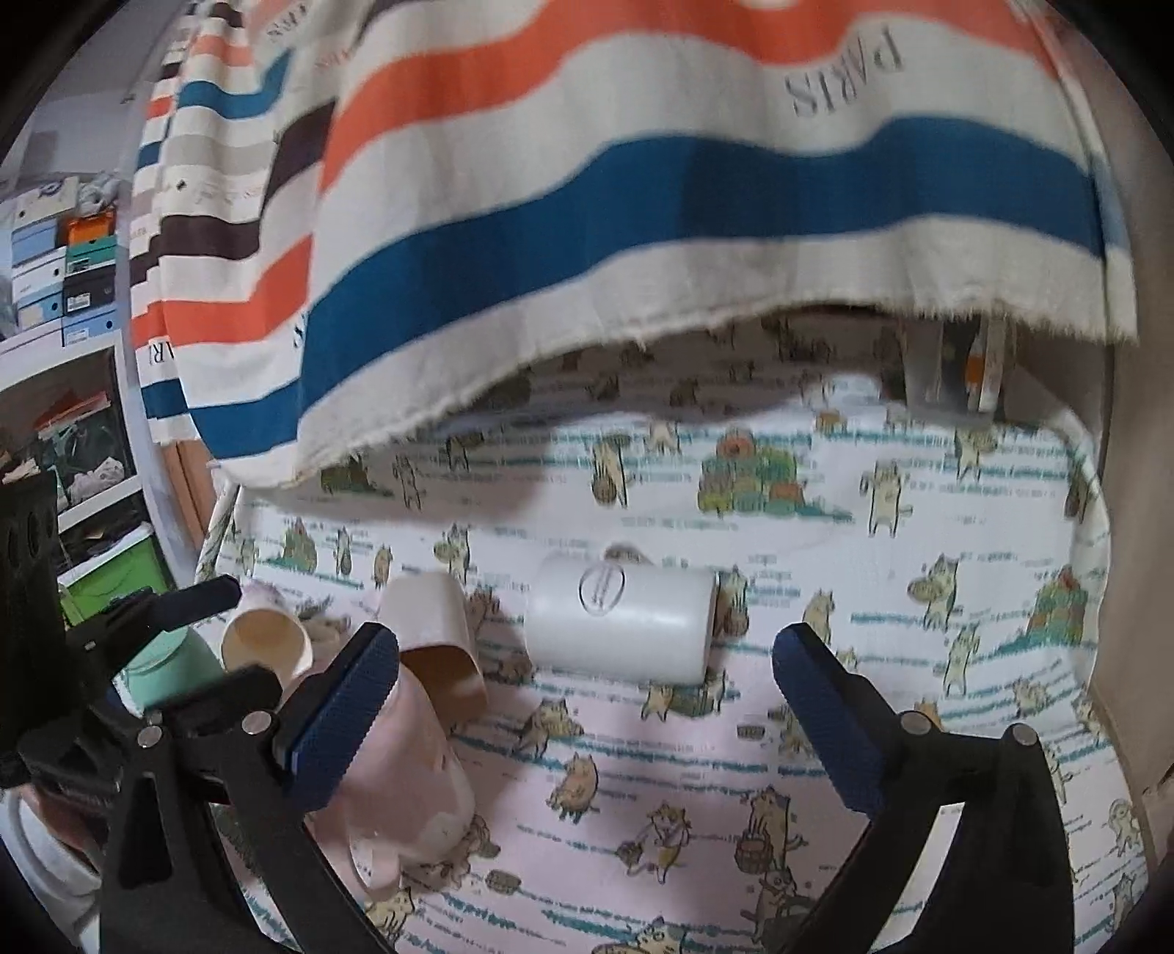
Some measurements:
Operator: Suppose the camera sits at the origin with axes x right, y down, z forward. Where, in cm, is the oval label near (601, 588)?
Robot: (0.8, 5.5, 26.6)
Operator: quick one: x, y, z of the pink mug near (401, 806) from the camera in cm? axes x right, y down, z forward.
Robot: (-7.9, 13.2, 14.6)
